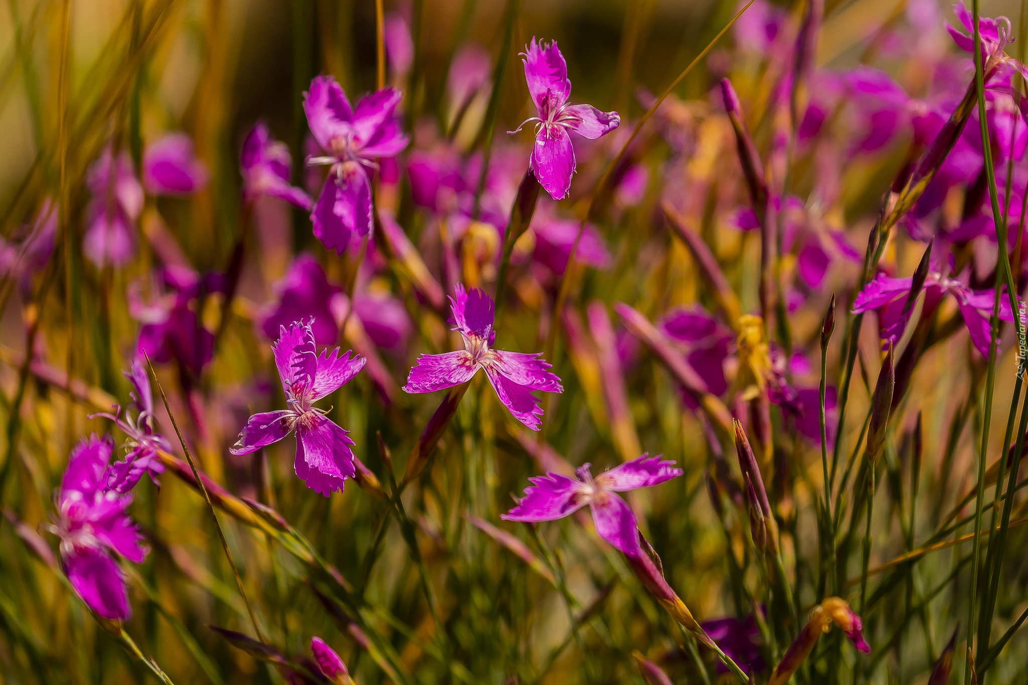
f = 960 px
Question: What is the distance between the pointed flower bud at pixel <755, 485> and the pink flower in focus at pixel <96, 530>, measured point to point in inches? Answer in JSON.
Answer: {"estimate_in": 4}

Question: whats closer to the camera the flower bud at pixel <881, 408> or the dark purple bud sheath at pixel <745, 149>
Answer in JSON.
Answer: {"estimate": "flower bud"}

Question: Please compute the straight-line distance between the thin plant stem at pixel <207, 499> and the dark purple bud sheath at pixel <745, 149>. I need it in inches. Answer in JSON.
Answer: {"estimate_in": 4}

